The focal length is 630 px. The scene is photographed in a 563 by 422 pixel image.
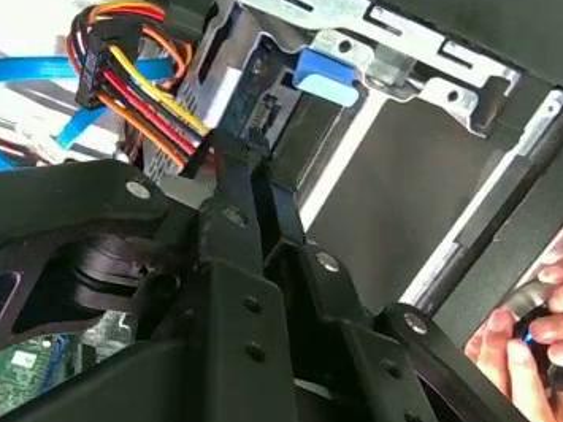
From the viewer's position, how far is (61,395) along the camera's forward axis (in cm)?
6.9

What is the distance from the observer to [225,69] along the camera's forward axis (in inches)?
6.90

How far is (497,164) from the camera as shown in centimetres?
18.9

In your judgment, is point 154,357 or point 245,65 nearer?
point 154,357

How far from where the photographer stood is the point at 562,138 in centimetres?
18.0

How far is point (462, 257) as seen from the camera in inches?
7.78

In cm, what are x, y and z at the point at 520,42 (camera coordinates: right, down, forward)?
(5.7, -4.0, 15.9)

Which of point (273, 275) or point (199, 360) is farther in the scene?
point (273, 275)

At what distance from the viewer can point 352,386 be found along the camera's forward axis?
93mm

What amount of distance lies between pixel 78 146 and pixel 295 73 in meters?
0.192

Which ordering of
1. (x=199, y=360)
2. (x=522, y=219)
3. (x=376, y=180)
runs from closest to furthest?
(x=199, y=360)
(x=522, y=219)
(x=376, y=180)

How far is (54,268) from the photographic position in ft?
0.339

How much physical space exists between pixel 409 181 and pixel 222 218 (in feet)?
0.484

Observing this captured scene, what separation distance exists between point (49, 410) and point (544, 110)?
155 mm

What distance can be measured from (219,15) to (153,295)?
0.129 meters

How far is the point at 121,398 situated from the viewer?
7.3 cm

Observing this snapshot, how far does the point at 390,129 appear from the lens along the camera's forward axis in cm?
27.9

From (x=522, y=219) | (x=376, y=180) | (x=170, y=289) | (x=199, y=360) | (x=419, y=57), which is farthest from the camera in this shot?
(x=376, y=180)

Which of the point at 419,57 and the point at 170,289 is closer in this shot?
the point at 170,289

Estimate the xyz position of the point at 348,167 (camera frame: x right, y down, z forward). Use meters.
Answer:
(0.031, -0.021, 0.305)

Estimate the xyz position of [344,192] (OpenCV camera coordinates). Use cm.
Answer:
(2.9, -0.8, 30.0)

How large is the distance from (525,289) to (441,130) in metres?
0.253

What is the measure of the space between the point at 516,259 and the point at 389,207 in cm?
7.2
